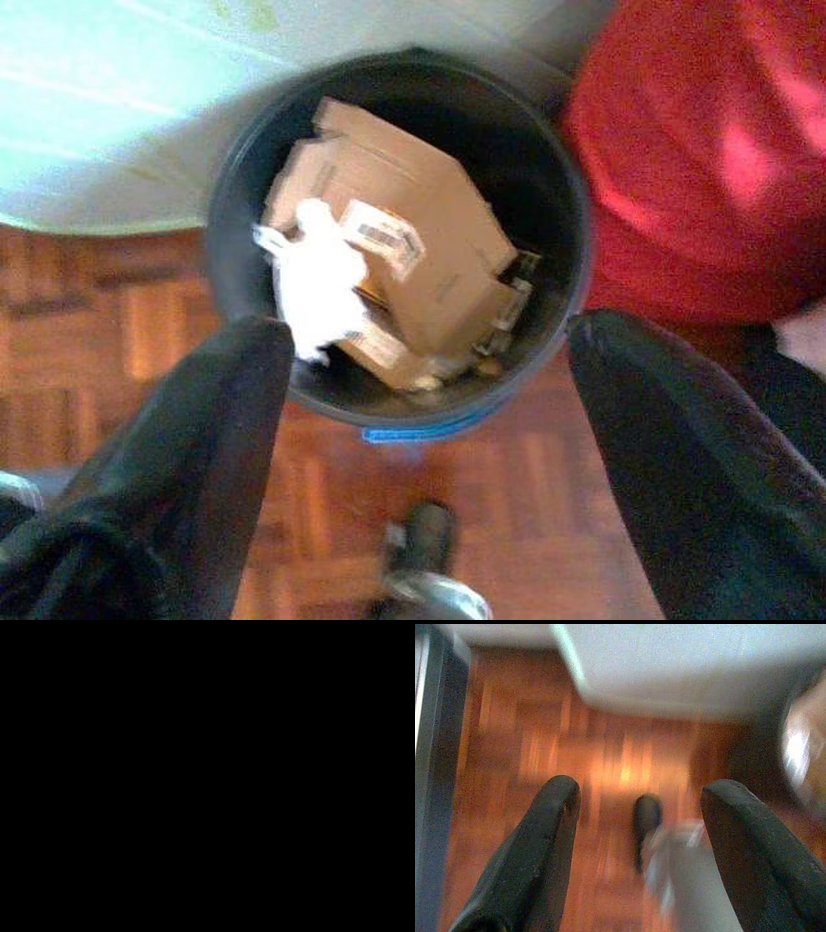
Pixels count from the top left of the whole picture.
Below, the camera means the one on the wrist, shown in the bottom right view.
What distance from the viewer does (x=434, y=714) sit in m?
0.608

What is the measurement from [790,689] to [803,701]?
4.9cm

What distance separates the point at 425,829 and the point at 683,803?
2.019 ft

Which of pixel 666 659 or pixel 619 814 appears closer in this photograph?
pixel 666 659

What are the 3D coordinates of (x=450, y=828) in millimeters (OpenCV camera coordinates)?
(-441, 130, 664)

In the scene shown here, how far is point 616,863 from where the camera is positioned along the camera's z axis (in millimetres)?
646

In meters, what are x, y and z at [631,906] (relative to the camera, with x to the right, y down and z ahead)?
(0.023, 0.315, 0.635)

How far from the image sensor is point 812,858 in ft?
0.200

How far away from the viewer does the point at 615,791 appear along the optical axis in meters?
0.661

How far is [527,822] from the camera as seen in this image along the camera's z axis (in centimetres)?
6.9

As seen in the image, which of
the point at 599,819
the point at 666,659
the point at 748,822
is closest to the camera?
the point at 748,822

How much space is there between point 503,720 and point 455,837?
1.065 ft

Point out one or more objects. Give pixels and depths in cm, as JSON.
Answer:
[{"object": "wooden floor", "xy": [543, 752], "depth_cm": 67.1}]

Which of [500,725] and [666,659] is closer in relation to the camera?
[666,659]

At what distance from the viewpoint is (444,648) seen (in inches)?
24.57

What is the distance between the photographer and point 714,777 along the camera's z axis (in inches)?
26.11

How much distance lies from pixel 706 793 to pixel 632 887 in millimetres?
600

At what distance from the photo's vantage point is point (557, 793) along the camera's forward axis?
8.5 cm
